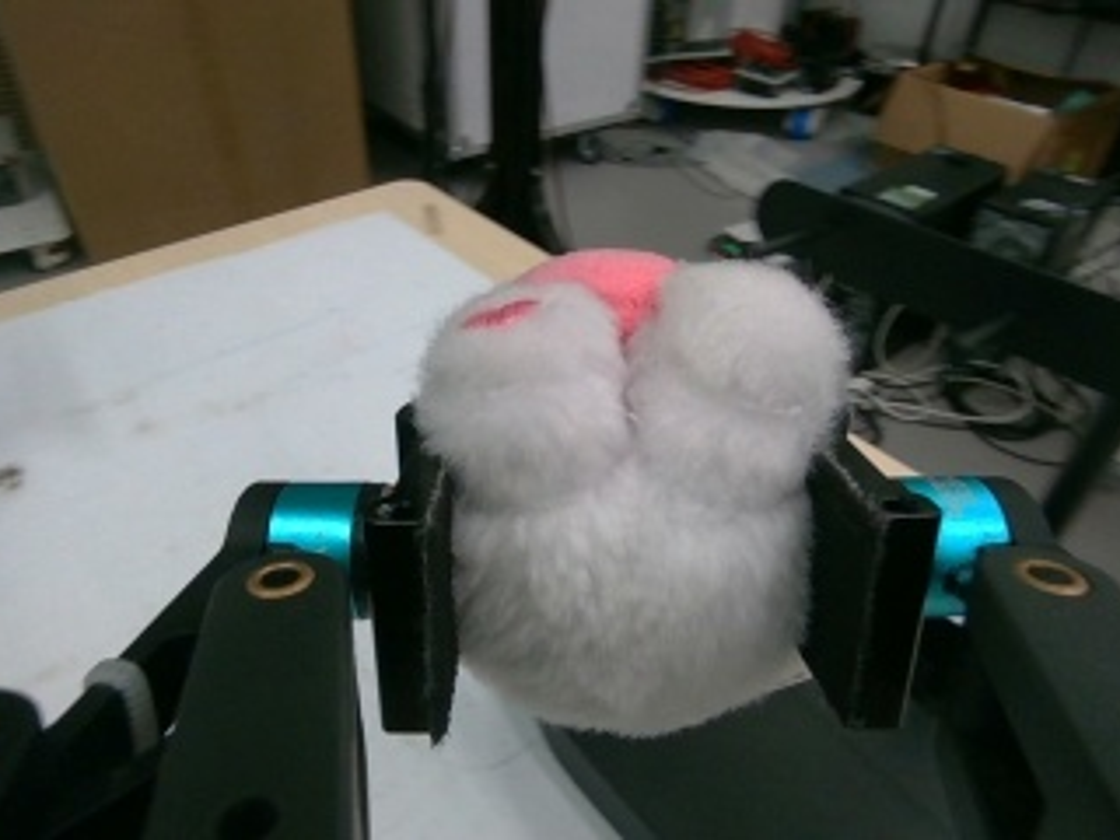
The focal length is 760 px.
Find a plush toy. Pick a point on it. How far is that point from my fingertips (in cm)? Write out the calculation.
Where the fingertips would meet: pixel (595, 463), depth: about 11.2 cm
Plush toy: pixel (631, 509), depth: about 8.4 cm
Ahead = object depth - fingertip depth = 8.4 - 11.2 = -2.8 cm
Right of the fingertips: about 0.2 cm
Down from the fingertips: about 0.3 cm
Straight-line distance = sqrt(ahead^2 + right^2 + down^2) = sqrt((-2.8)^2 + 0.2^2 + 0.3^2) = 2.8 cm
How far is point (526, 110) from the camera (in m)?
1.403
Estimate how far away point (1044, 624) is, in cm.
6.1
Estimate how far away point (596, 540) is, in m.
0.083
